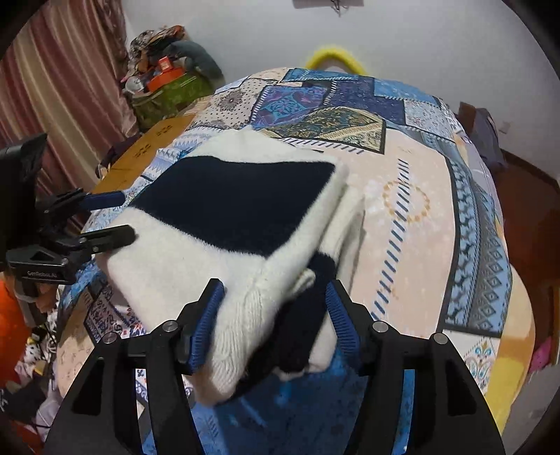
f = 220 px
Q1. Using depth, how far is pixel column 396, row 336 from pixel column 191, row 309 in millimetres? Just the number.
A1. 83

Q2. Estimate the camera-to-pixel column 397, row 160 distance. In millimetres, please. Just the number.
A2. 225

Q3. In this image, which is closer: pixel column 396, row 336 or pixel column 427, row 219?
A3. pixel column 396, row 336

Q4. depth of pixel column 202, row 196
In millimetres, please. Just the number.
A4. 171

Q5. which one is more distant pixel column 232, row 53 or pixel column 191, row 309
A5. pixel column 232, row 53

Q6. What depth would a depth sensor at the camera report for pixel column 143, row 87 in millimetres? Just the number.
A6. 1210

